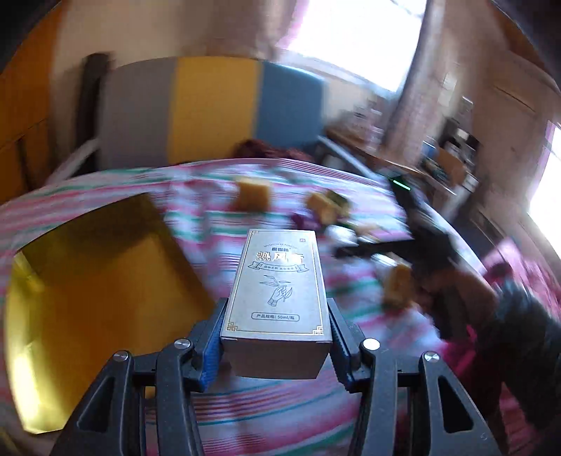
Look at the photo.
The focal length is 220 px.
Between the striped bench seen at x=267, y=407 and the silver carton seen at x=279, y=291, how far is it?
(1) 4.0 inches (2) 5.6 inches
(2)
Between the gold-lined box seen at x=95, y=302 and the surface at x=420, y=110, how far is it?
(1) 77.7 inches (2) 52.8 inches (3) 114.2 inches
(1)
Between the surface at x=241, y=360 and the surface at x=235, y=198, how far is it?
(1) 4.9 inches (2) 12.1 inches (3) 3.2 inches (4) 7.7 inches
(2)
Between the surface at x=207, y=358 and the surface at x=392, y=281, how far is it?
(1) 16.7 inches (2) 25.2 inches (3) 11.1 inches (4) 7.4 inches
(3)
